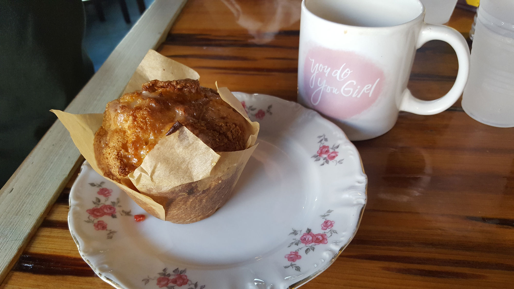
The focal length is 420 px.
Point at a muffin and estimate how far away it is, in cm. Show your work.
Position in the image: (169, 120)
Endpoints: (97, 131), (245, 163)
Apparent span = sqrt((245 - 97)**2 + (163 - 131)**2) = 151 px
Actual span ~ 9.0 cm
Depth = focal length * actual span / apparent span = 420 * 9.0 / 151 = 25.0 cm
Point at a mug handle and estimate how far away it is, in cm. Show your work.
Position in the image: (461, 72)
Endpoints: (427, 114), (453, 29)
Apparent span = sqrt((453 - 427)**2 + (114 - 29)**2) = 89 px
Actual span ~ 5.8 cm
Depth = focal length * actual span / apparent span = 420 * 5.8 / 89 = 27.4 cm
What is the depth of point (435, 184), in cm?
27.7
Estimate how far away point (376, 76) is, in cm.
26.9
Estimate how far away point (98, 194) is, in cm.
27.3
